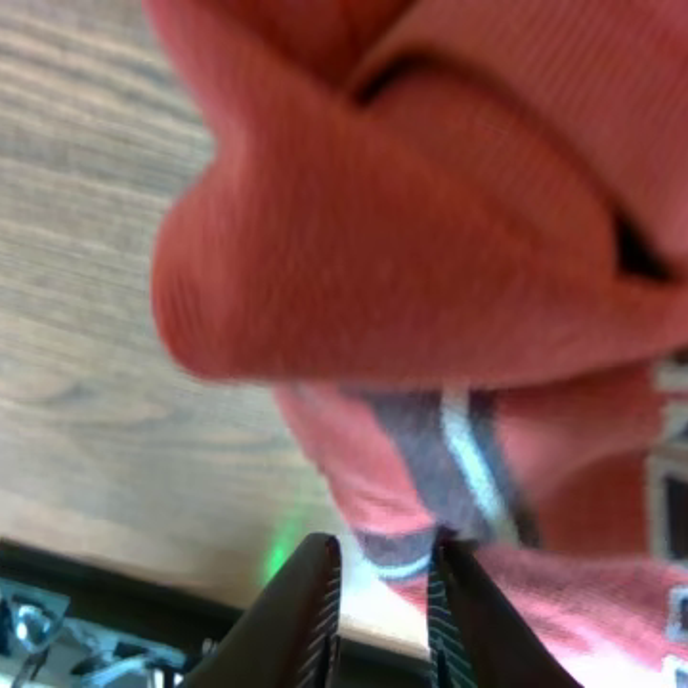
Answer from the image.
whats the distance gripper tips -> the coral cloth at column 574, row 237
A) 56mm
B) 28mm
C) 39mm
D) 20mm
A

